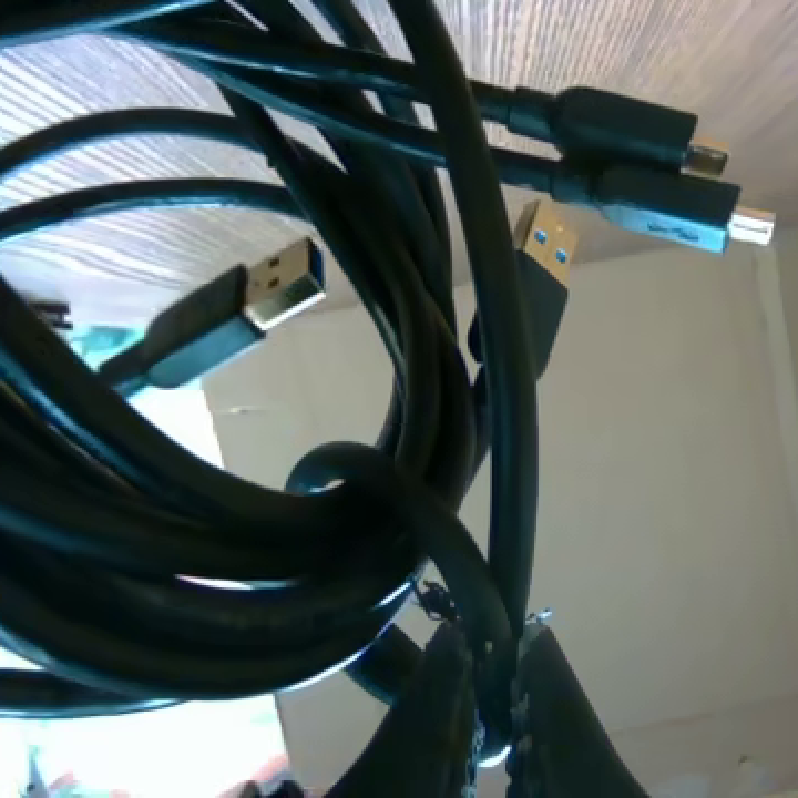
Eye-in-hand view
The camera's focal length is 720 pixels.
**Looking down the gripper's axis, how far ahead of the tips is the plug at (220, 320)?
(1) 17.0 centimetres
(2) 24.3 centimetres
(3) 11.9 centimetres**
3

**The plug at (220, 320), left or right of the fingertips, and how much?
(1) right: 7.7 centimetres
(2) left: 7.7 centimetres**
2

**Up or down, and how much, to bring the fingers in line with the plug at (220, 320) in the wrist camera picture?**
up: 0.4 centimetres

